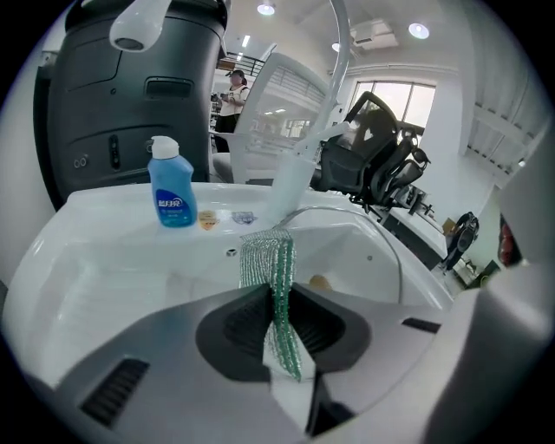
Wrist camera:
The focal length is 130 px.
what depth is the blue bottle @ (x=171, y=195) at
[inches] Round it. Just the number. 5
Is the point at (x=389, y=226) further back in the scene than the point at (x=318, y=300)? yes
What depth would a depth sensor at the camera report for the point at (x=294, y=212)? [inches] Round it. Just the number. 8
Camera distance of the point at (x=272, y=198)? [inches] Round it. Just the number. 8
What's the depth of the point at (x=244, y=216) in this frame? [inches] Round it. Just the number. 8
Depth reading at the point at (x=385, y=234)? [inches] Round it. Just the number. 10
